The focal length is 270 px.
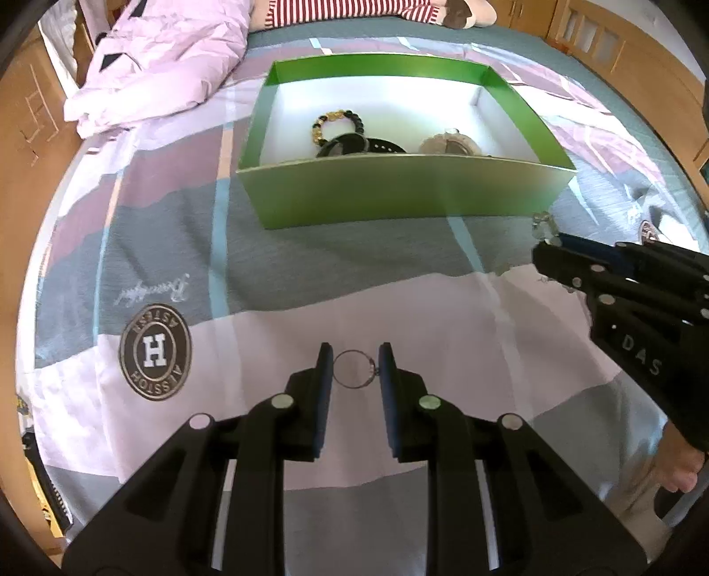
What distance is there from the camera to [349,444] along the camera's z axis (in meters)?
0.156

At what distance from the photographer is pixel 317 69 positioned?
248mm

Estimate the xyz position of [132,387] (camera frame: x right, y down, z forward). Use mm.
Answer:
(-187, 89, 159)

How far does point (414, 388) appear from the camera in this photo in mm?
88

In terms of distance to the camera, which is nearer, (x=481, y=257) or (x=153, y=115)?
(x=481, y=257)

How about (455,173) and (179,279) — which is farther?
(179,279)

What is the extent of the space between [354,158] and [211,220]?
0.495 feet

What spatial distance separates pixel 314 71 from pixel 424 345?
0.316 meters

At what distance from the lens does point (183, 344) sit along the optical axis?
0.180 metres

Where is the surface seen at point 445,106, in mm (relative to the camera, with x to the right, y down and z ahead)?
(121, -233, 294)

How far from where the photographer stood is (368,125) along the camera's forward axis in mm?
274

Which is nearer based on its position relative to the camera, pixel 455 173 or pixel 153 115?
pixel 455 173

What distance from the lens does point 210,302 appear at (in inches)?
7.62

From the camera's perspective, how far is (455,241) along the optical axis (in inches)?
8.44

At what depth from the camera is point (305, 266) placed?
206mm

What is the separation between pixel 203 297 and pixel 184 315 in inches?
0.90

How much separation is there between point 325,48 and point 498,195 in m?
0.465

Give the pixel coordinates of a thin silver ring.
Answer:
(352, 376)
